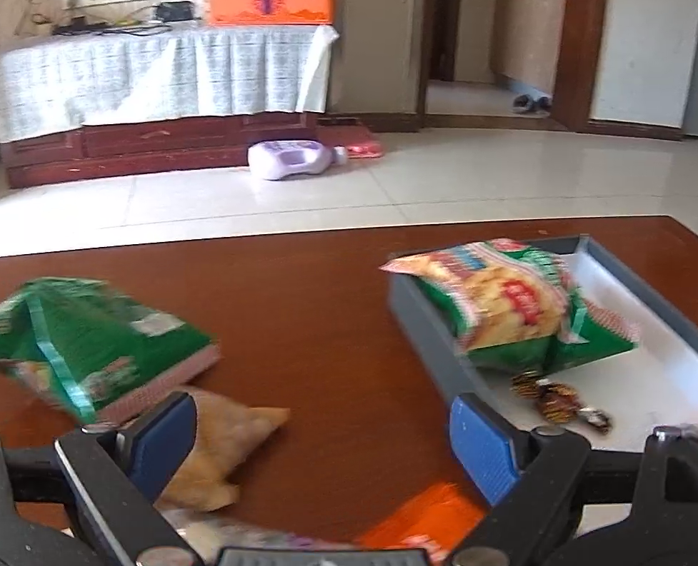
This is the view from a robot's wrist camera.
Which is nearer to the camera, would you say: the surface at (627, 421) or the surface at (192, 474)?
surface at (192, 474)
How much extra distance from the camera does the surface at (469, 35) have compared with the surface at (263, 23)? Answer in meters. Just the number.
1.86
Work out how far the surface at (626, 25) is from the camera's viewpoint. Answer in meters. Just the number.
2.36
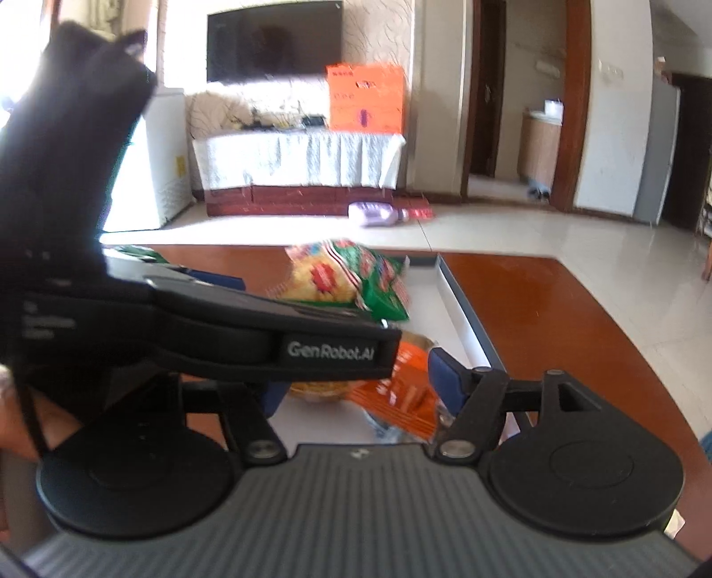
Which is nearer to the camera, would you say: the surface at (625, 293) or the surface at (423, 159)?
surface at (625, 293)
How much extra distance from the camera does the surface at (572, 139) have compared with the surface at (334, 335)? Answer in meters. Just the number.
2.02
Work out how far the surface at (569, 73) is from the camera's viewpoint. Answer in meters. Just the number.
1.93
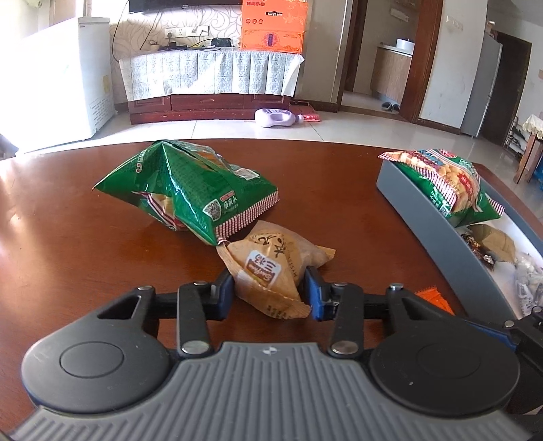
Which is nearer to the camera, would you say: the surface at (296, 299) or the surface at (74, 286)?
surface at (296, 299)
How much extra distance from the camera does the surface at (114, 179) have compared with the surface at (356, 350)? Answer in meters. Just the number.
0.11
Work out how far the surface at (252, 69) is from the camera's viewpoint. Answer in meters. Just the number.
1.49
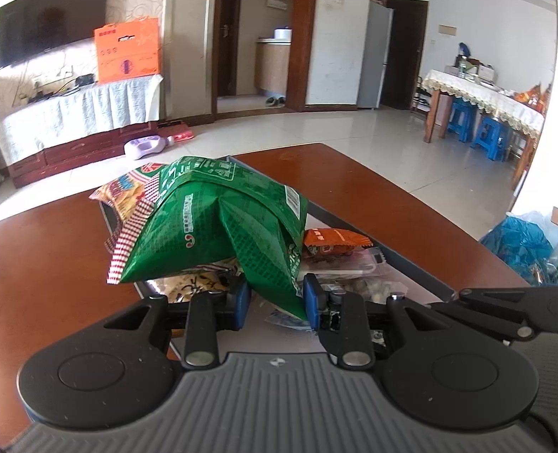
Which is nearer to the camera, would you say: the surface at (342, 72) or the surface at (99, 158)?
surface at (99, 158)
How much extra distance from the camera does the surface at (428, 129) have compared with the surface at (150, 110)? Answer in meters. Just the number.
0.76
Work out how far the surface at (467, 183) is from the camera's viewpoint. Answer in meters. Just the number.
1.60
